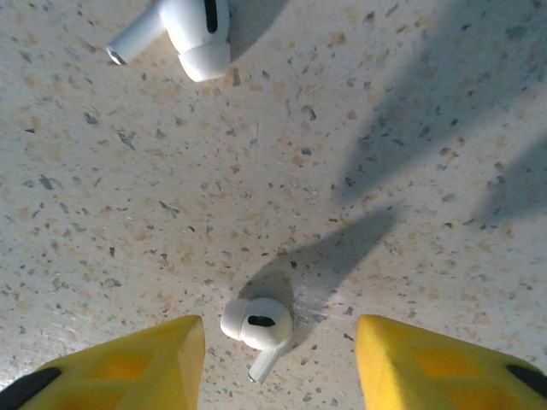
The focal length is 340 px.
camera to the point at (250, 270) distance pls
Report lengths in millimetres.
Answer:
Close to 107 millimetres.
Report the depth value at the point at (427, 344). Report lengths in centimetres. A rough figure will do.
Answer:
Close to 7 centimetres.
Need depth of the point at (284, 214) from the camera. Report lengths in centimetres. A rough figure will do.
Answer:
Roughly 10 centimetres from the viewpoint.
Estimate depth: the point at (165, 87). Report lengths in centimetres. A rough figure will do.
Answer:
9 centimetres or so.
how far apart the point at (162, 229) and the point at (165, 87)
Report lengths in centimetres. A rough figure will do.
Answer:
Around 4 centimetres, point to point.
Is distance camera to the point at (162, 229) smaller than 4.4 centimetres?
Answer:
No.
